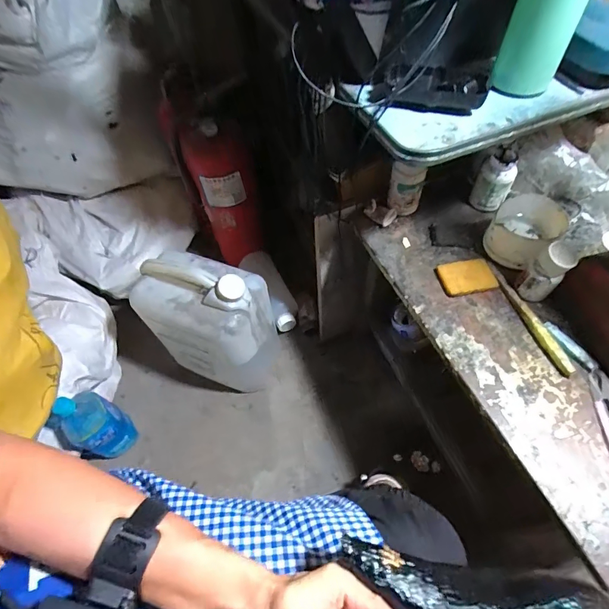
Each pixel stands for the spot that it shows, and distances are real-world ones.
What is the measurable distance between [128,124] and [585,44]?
2.876 feet

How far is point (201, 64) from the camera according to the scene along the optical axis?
668 mm

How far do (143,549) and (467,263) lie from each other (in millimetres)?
501

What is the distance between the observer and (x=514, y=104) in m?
0.436

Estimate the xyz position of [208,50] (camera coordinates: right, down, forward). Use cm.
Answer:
(-15.8, -41.9, 62.9)

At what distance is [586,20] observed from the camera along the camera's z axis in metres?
0.423

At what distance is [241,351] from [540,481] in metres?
0.470

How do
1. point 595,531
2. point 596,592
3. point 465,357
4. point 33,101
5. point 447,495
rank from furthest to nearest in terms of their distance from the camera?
point 33,101 → point 447,495 → point 465,357 → point 595,531 → point 596,592

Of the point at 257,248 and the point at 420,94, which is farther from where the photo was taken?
the point at 257,248

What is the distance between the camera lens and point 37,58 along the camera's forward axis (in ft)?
2.533

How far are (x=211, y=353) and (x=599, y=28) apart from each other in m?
0.705

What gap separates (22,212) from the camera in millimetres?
918

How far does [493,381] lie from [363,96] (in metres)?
0.376

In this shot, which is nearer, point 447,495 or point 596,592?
point 596,592

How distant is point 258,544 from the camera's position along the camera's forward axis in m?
0.318

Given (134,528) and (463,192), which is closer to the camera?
(134,528)

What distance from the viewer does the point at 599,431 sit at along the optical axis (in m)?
0.422

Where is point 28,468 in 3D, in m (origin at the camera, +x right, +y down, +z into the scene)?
(-0.198, 0.118, 0.274)

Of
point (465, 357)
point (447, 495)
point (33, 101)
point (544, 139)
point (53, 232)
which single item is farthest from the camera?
point (53, 232)

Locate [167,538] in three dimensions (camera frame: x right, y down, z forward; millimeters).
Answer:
(-101, 172, 279)

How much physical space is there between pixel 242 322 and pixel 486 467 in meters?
0.481

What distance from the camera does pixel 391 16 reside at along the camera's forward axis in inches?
15.19

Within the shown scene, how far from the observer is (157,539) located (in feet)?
0.905
